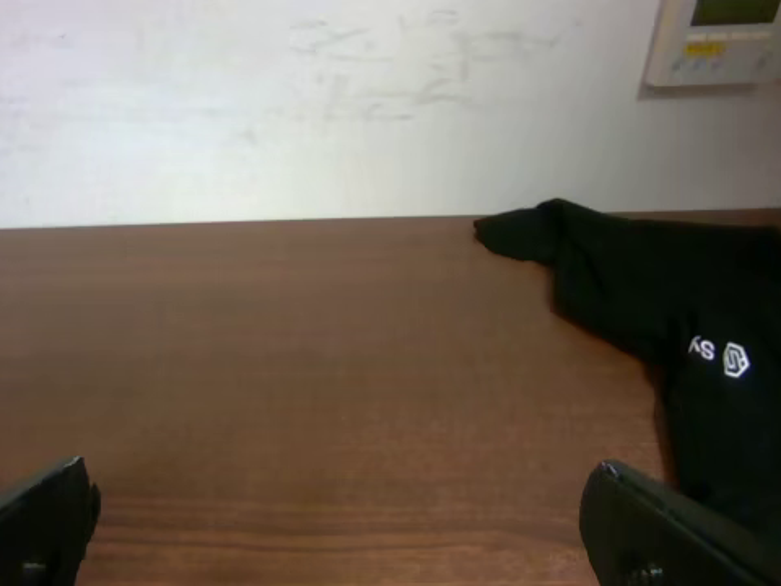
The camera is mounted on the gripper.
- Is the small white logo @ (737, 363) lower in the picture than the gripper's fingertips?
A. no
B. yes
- A
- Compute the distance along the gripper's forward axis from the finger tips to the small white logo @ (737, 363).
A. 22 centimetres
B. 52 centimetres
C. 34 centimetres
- A
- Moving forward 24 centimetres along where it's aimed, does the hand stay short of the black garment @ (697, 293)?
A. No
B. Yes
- B
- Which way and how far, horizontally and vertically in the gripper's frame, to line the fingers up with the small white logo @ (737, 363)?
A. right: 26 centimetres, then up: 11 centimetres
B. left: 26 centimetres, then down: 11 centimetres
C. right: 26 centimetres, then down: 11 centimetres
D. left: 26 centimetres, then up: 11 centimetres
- C
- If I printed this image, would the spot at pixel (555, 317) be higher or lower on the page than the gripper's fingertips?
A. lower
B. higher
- B
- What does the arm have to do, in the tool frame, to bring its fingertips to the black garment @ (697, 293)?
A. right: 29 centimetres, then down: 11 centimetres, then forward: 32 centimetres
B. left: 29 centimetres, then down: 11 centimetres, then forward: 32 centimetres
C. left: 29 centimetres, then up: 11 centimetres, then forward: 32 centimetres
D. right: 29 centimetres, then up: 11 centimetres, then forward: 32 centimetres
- A
